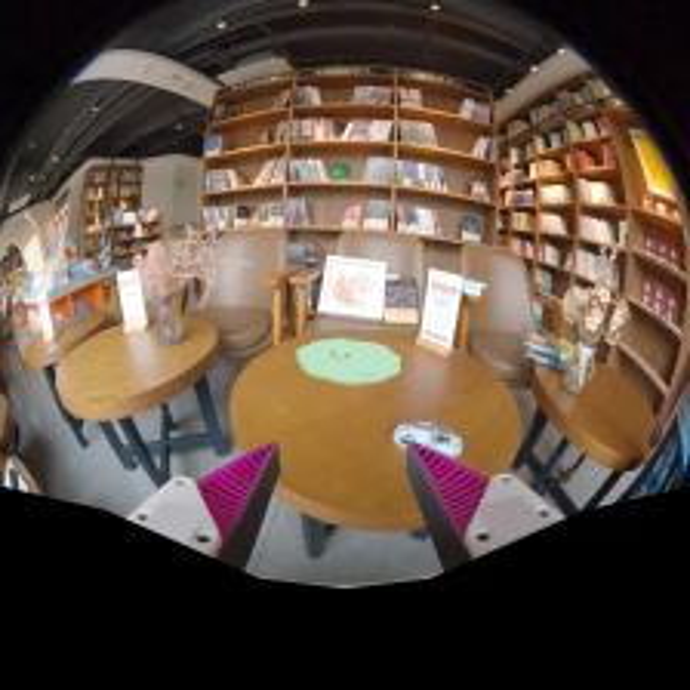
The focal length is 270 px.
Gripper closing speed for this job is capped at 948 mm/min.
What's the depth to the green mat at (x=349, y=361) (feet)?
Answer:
Approximately 2.1 ft.
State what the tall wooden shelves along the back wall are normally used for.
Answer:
They are normally used for storing and displaying books.
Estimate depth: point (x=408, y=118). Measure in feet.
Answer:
Maybe 5.4 ft.
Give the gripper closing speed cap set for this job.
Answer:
The gripper closing speed is capped at 948 mm/min.
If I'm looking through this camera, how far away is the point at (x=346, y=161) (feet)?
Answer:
It's roughly 6.6 ft from the lens.
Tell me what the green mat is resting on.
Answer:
The green mat is on the round wooden table in the middle.
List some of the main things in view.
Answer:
In view are round wooden tables, brown chairs, shelves full of books, vases of dried flowers, a green mat and upright signs.
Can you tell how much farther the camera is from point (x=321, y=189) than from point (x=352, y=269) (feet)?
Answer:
2.9 ft more distance.
